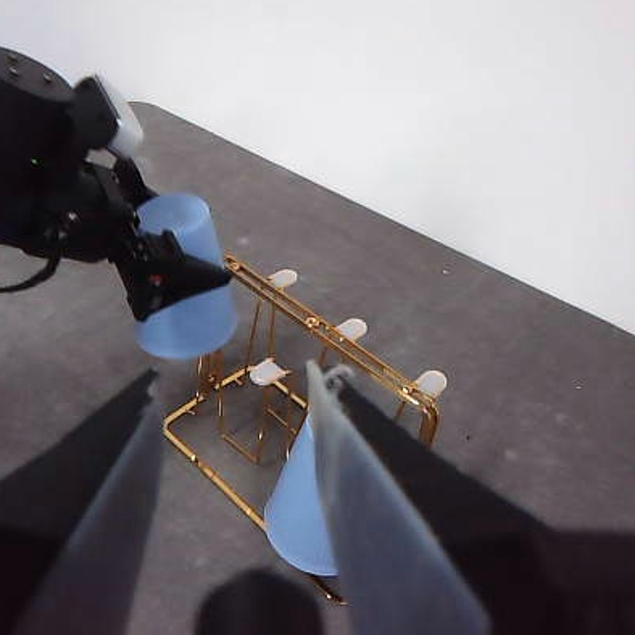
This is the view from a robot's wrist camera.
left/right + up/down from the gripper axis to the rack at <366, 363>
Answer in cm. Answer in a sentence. The in-plane displacement from the gripper axis to the rack at <366, 363> amounts to 9.0 cm right and 21.1 cm down.
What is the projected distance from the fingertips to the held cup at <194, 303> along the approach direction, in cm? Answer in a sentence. Ignoring sideways offset, the held cup at <194, 303> is ahead of the fingertips along the gripper's axis by 34.2 cm.
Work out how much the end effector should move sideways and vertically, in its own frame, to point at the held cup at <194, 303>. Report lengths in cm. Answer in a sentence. The in-plane displacement from the gripper axis to the held cup at <194, 303> amounts to 3.8 cm left and 14.8 cm down.
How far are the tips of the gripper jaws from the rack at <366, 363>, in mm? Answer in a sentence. The separation between the fingertips and the rack at <366, 363> measures 434 mm.
